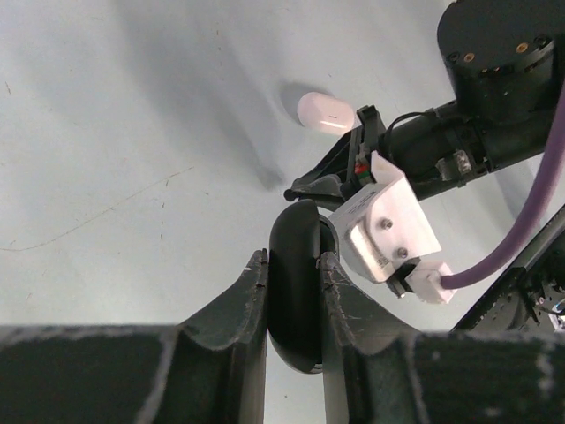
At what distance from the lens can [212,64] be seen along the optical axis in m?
0.362

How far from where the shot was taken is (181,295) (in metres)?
0.321

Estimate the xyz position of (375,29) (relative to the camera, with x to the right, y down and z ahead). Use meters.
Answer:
(0.118, -0.231, 0.473)

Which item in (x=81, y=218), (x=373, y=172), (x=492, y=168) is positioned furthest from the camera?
(x=81, y=218)

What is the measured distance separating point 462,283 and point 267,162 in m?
0.240

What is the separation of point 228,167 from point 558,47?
0.262 m

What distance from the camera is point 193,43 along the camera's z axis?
357 mm

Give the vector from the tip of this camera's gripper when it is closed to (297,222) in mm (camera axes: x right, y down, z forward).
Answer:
(-1, -15, -5)

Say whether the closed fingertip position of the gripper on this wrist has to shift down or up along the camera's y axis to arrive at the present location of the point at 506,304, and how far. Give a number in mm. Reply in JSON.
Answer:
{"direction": "down", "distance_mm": 112}

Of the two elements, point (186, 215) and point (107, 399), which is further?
point (186, 215)

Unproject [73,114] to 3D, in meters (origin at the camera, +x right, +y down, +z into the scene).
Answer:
(-0.162, -0.076, 0.302)

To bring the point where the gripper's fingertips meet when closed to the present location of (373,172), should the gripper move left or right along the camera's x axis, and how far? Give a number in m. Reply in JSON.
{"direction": "right", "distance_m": 0.047}

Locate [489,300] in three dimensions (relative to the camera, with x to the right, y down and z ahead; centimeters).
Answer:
(28.8, 12.3, 51.0)

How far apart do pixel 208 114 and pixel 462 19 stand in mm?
232

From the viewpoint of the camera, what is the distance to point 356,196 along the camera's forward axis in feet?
0.694

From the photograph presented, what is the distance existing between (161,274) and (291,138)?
0.604 ft

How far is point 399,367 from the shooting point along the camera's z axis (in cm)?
3.2

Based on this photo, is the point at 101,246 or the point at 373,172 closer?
the point at 373,172

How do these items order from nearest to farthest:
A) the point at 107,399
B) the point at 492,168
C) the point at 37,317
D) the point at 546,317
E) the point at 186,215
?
the point at 107,399 → the point at 492,168 → the point at 37,317 → the point at 186,215 → the point at 546,317

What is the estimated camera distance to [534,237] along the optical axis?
1.933 ft

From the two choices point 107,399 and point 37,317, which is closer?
point 107,399

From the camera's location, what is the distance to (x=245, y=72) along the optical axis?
37.8 centimetres

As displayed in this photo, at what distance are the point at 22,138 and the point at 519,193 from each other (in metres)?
0.639

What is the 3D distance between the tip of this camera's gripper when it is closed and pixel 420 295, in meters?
0.086

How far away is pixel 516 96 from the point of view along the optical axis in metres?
0.188

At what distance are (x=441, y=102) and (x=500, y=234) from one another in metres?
0.213

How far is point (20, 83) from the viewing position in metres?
0.289
